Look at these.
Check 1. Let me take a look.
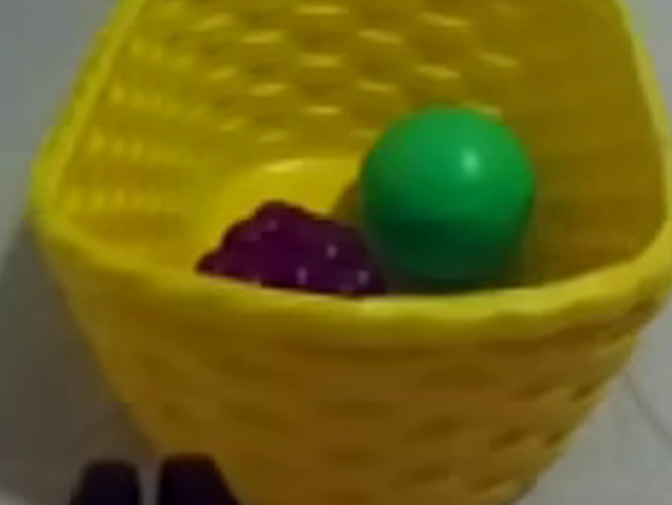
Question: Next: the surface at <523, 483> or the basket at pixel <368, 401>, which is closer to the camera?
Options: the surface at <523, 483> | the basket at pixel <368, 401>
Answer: the basket at pixel <368, 401>

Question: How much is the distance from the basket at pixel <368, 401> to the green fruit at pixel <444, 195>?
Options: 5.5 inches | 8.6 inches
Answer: 5.5 inches

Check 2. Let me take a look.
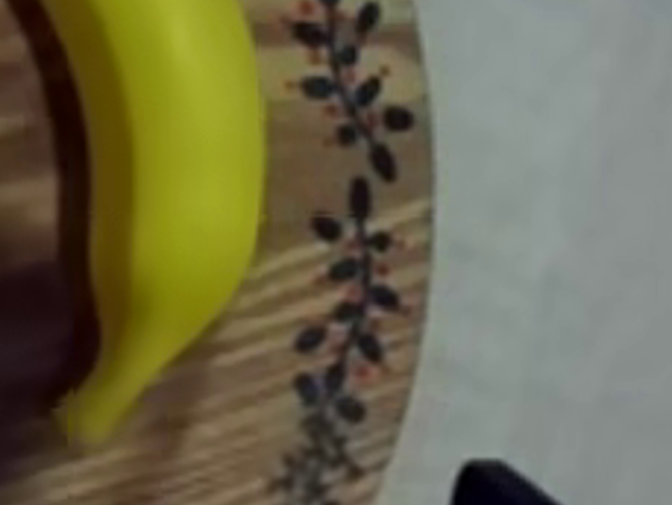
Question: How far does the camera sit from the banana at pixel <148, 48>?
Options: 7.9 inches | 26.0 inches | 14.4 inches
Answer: 7.9 inches

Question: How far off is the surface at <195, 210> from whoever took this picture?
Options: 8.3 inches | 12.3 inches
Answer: 8.3 inches

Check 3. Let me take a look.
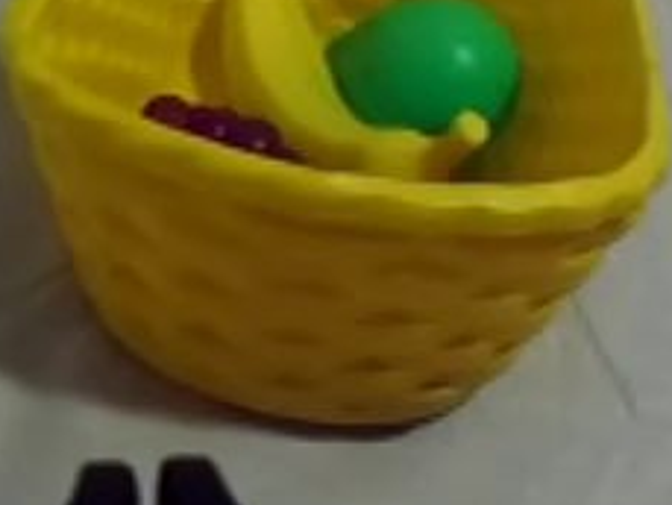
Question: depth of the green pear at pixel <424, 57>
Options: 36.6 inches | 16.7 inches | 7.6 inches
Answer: 16.7 inches

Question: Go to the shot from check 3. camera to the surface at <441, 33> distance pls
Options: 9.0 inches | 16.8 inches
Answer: 16.8 inches

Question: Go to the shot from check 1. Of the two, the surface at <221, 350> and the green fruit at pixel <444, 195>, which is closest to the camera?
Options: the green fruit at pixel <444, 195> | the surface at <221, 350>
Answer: the surface at <221, 350>

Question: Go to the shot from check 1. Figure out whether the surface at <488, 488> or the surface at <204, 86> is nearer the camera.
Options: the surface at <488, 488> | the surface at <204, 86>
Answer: the surface at <488, 488>

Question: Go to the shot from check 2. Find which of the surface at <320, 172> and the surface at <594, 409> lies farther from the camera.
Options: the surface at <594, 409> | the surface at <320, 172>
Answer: the surface at <594, 409>

